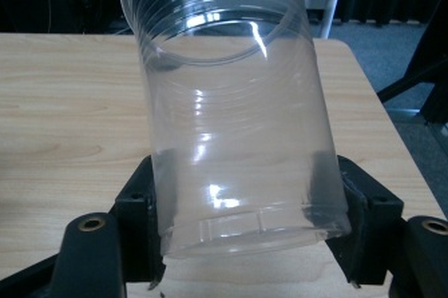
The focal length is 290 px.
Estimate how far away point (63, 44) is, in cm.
42.5
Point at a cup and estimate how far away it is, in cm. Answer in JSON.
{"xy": [249, 187], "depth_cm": 6.9}
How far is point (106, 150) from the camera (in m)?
0.26
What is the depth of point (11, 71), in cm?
36.9
